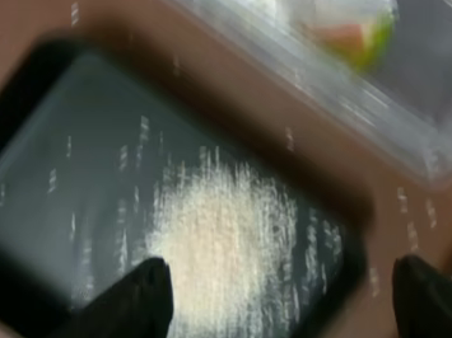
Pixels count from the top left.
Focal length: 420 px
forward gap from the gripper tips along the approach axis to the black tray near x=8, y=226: 17.1cm.
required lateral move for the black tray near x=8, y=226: Left.
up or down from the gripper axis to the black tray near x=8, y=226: Down.
